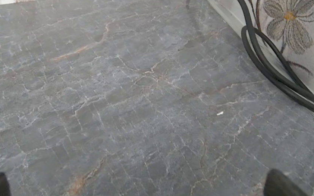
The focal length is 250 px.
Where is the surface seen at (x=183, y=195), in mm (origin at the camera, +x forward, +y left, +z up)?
(232, -20, -72)

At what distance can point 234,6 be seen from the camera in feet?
1.460

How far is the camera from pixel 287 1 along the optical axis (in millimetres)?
378

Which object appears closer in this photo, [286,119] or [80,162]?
[80,162]

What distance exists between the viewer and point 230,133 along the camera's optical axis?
0.273 metres

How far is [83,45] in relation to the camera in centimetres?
35.6

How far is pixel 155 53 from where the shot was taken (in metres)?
0.353

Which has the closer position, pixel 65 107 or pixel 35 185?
pixel 35 185

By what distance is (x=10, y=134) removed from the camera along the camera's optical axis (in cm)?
25.7

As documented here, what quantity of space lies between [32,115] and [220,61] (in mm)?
242

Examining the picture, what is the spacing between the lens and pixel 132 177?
0.238m

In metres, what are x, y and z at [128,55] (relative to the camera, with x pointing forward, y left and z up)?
(0.347, 0.040, 0.058)

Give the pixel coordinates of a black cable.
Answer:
[272,67]

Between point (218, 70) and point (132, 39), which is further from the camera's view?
point (132, 39)

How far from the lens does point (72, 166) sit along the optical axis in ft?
0.789

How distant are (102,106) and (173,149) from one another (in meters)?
0.089

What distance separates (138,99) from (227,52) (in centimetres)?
14.7

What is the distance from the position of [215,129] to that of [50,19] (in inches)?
12.19
